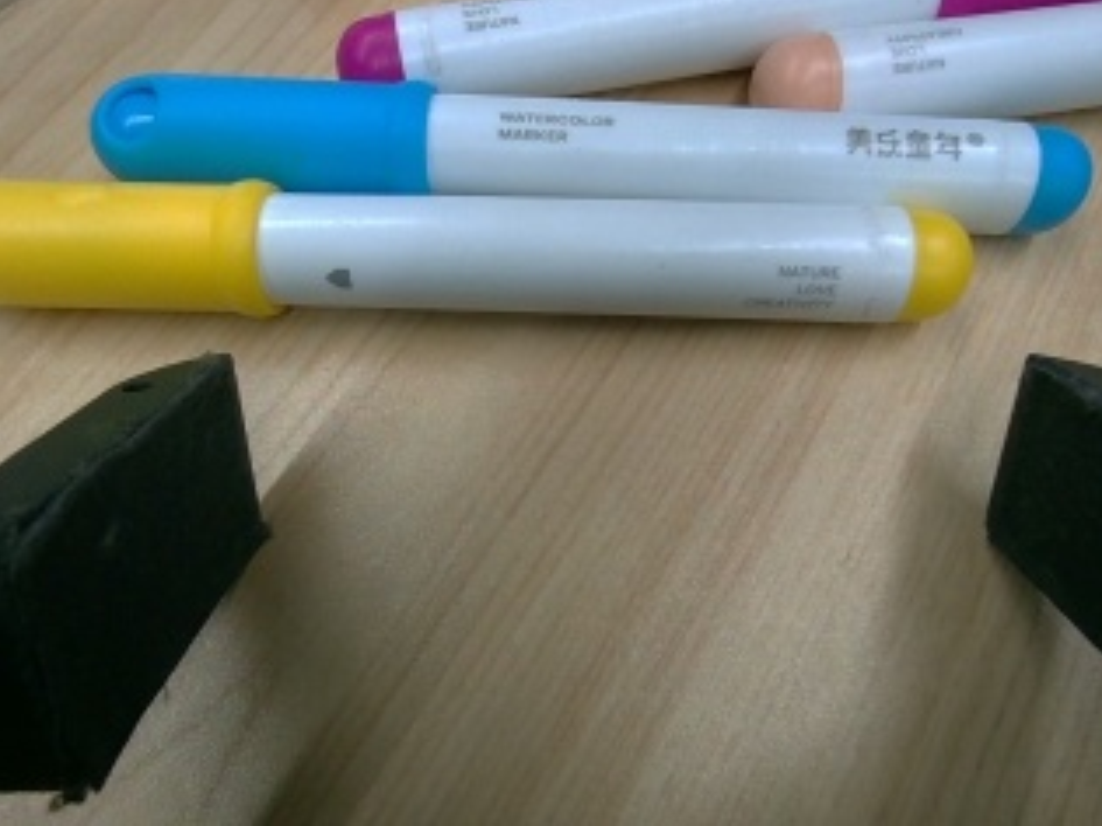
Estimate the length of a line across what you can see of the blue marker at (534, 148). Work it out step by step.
True size: about 13.4 cm
Opposite edges: (92, 122), (1090, 182)
Size in the image = sqrt((1090 - 92)^2 + (182 - 122)^2) = 1000 px
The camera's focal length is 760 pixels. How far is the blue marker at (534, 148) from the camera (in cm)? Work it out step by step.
Distance = focal length * true size / size in the image = 760 * 13.4 / 1000 = 10.2 cm
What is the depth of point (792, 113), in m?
0.103
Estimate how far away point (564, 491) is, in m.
0.097
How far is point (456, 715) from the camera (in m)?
0.087
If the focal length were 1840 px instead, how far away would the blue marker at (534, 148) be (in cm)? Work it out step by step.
Distance = focal length * true size / size in the image = 1840 * 13.4 / 1000 = 24.7 cm
